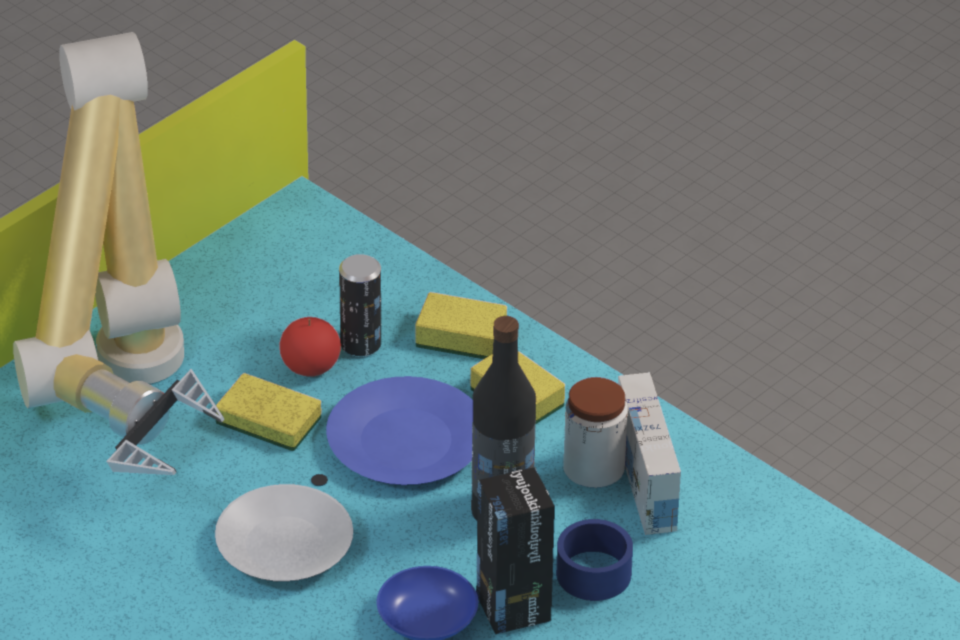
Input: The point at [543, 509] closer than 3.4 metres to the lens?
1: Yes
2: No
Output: 2: No
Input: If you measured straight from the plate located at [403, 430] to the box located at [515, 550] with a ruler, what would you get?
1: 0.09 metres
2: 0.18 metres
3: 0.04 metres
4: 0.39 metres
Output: 4: 0.39 metres
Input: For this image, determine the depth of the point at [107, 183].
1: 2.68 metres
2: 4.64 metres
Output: 2: 4.64 metres
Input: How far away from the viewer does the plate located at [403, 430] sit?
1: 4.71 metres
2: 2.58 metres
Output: 1: 4.71 metres
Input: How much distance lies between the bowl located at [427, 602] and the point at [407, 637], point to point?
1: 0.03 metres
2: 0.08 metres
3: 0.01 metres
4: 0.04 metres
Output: 2: 0.08 metres
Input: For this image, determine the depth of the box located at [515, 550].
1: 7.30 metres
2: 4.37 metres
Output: 2: 4.37 metres
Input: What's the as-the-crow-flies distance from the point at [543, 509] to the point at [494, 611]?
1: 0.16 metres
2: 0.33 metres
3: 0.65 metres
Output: 1: 0.16 metres
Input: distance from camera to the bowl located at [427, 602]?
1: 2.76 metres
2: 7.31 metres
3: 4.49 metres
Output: 3: 4.49 metres
